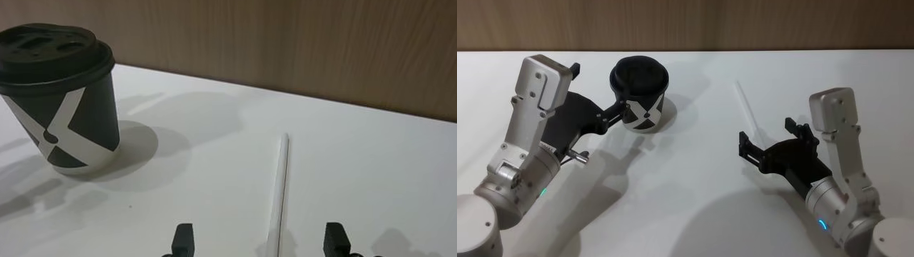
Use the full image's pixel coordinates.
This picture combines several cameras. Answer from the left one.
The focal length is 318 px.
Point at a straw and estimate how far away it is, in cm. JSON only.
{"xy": [279, 192], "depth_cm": 27.5}
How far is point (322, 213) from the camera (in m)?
0.26
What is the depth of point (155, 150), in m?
0.31
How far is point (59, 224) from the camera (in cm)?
24.1
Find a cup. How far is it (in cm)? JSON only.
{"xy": [59, 102], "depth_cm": 22.3}
